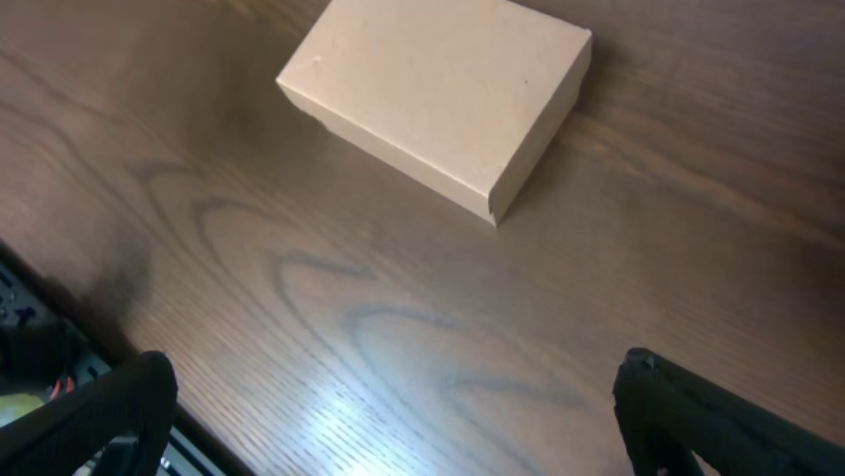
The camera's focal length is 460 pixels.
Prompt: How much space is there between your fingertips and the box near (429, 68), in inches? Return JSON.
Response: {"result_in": 10.9}

